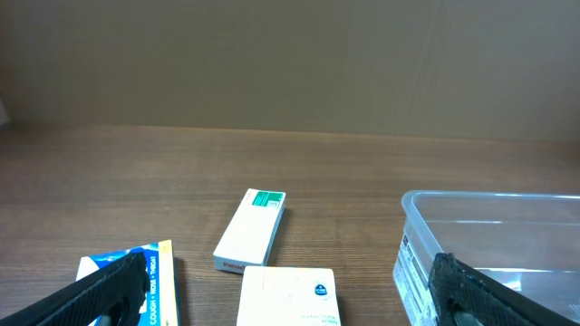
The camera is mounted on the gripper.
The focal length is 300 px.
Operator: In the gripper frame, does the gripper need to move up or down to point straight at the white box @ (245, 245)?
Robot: down
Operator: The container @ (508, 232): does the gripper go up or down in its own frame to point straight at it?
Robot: down
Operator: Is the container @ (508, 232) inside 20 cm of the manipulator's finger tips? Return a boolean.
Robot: false
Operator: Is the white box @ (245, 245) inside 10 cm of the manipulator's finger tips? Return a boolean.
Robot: false
